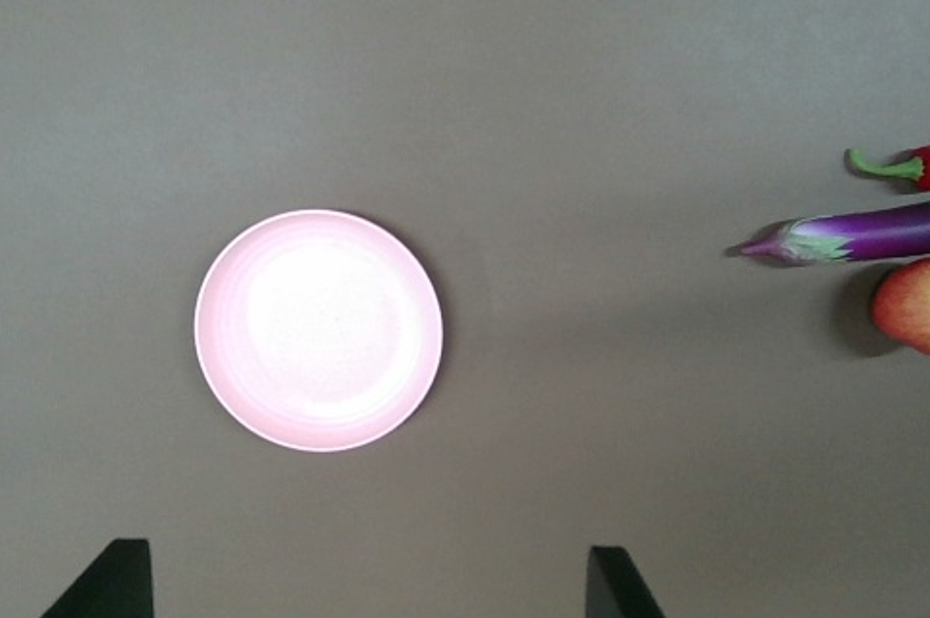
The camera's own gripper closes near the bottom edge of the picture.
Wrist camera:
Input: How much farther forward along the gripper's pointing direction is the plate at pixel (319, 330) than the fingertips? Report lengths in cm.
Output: 44.4
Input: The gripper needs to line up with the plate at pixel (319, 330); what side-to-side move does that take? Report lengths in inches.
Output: left by 2.7
